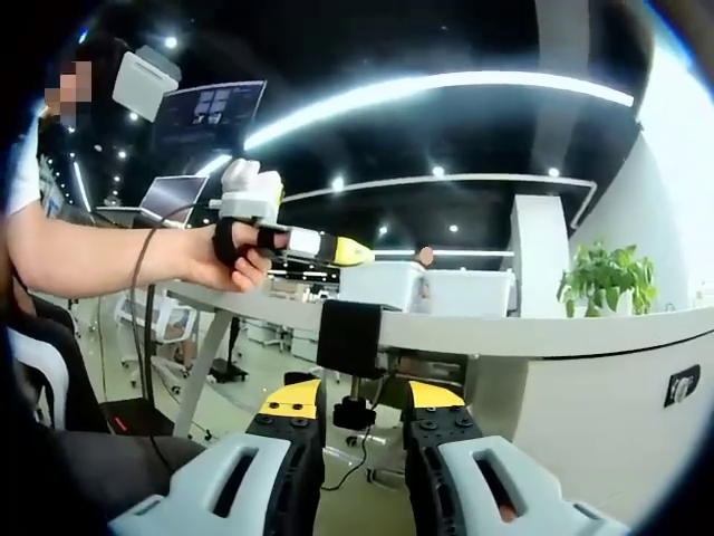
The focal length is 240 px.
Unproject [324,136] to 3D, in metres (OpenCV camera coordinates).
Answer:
(-0.625, -1.842, 2.879)

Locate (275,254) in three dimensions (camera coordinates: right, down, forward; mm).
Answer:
(-101, -16, 239)

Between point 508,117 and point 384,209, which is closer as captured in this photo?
point 508,117

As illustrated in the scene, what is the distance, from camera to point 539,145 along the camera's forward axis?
206.1cm

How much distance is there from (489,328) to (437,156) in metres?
3.278

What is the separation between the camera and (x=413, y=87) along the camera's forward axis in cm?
156.5

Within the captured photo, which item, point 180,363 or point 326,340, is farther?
point 180,363

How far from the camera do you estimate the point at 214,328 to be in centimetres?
64.4

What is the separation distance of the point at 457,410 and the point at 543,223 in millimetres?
3556

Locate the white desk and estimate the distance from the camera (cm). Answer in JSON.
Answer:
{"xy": [536, 331], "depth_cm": 11.8}

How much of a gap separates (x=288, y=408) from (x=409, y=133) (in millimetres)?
3136

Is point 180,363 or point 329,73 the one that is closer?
point 180,363

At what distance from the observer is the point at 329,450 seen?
934 mm

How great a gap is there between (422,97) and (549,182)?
2.192 m

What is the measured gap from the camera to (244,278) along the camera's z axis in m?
0.241

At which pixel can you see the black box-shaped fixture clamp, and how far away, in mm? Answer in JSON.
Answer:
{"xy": [350, 337], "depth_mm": 168}

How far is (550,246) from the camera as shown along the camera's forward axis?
2.482 meters

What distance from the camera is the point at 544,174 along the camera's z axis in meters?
2.452

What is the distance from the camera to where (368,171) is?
3459mm
